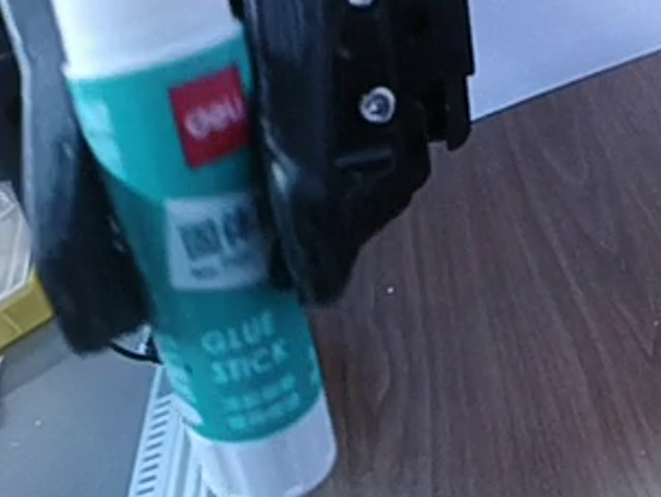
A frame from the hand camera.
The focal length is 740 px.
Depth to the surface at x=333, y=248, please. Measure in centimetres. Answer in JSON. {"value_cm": 7.1}
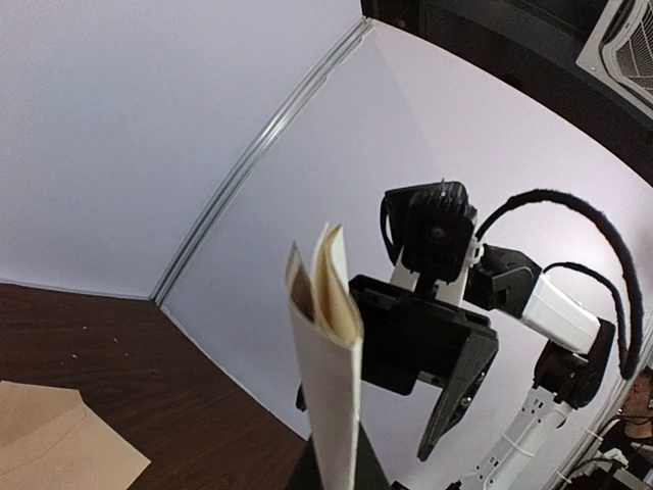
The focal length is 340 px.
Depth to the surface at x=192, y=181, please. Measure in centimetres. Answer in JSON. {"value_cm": 69.4}
